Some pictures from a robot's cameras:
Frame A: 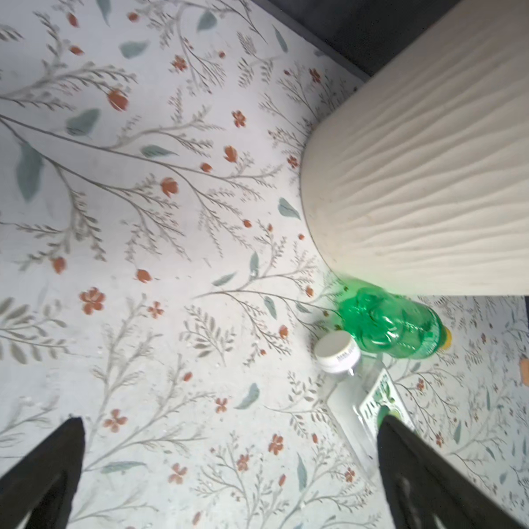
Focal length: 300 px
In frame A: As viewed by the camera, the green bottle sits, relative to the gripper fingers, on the right.
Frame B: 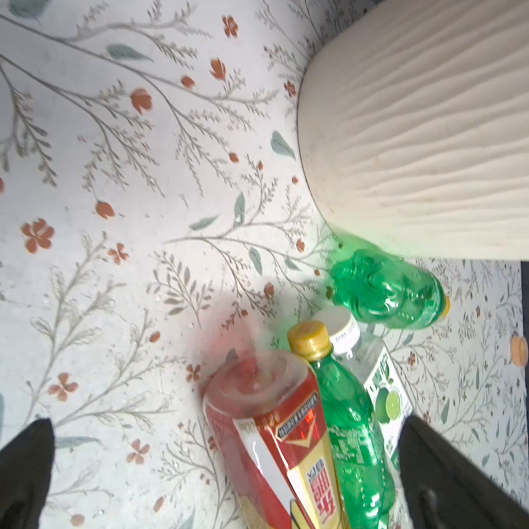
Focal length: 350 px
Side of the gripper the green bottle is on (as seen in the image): right
